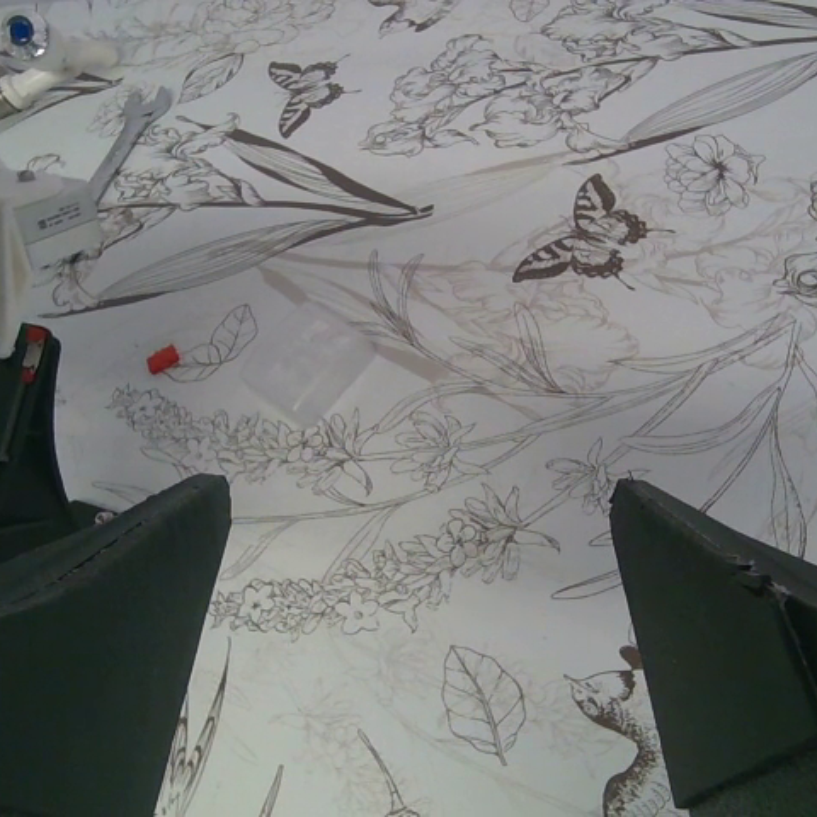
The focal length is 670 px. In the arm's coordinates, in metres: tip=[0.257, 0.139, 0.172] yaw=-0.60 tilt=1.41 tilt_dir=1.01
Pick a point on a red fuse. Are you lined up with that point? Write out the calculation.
Red fuse: pixel (164, 358)
Where the gripper would land, going straight down: (499, 644)
Offset right in the picture ≈ -0.194 m
Offset up in the picture ≈ 0.174 m
Picture right, in the arm's axes = (cos(yaw), sin(yaw)) = (cos(-0.60), sin(-0.60)) = (0.825, -0.565)
Picture up, in the arm's axes = (-sin(yaw), cos(yaw)) = (0.565, 0.825)
Move = offset right × picture right + offset up × picture up = -0.194 × (0.825, -0.565) + 0.174 × (0.565, 0.825) = (-0.062, 0.253) m
New position = tip + move = (0.257, 0.139) + (-0.062, 0.253) = (0.195, 0.392) m
Length of the move = √((-0.062)² + 0.253²) = 0.260 m
Lined up (within 0.02 m)? 0.260 ≥ 0.02, so no
